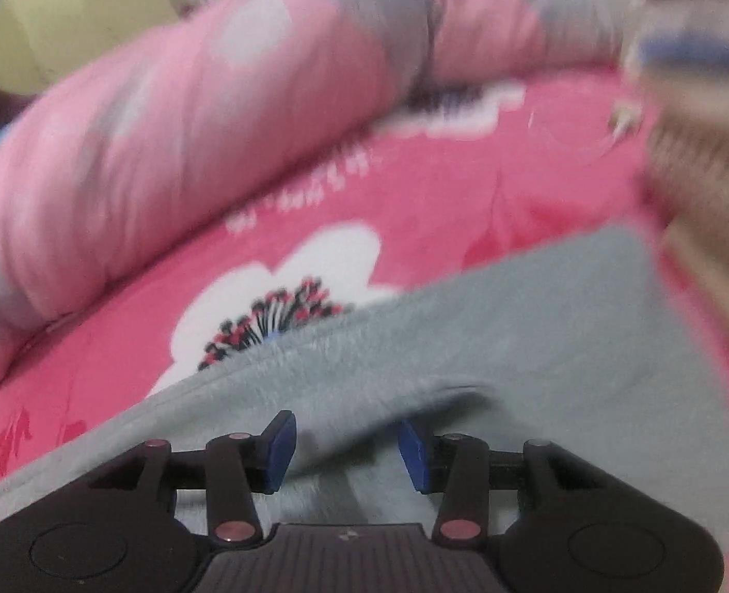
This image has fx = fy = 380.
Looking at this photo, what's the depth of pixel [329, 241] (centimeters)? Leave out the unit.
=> 32.5
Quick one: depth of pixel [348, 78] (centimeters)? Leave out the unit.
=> 36.3
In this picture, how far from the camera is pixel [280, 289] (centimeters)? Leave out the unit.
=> 30.5
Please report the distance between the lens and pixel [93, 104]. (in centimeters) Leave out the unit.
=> 29.7
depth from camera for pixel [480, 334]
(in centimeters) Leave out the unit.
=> 19.6
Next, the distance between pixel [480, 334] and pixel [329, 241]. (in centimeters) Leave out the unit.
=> 17.1
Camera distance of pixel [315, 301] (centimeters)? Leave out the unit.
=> 28.4
